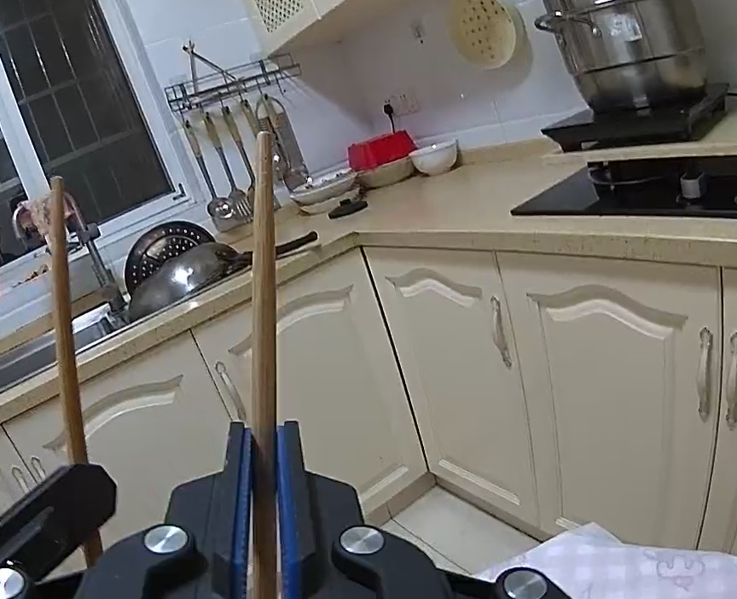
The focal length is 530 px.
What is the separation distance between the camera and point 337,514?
90 mm

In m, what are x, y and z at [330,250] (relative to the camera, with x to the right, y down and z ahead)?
(-0.084, -0.110, 1.178)

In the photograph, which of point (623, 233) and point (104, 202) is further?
point (104, 202)

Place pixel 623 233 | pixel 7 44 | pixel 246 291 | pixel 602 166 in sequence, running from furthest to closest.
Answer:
pixel 7 44 → pixel 246 291 → pixel 602 166 → pixel 623 233

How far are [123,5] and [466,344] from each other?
1440 mm

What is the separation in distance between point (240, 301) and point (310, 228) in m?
0.396

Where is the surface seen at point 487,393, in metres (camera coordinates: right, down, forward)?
(0.254, 0.194, 1.077)

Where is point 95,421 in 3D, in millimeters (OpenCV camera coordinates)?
(-529, 244, 915)

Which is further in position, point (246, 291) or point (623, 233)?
point (246, 291)

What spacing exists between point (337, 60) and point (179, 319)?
1232mm

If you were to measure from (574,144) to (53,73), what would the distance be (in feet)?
4.868

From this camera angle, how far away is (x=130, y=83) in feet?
4.833

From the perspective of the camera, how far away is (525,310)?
2.912ft

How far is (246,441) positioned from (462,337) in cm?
98.4

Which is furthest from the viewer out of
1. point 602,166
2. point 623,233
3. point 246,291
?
point 246,291

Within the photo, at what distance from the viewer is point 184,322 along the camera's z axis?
39.48 inches

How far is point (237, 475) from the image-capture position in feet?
0.305

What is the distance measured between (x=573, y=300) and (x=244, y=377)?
2.225ft

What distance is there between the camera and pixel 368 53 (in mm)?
1701

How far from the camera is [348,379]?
49.01 inches

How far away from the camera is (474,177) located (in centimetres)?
136.2

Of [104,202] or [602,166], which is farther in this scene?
[104,202]

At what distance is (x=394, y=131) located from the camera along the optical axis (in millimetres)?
1674
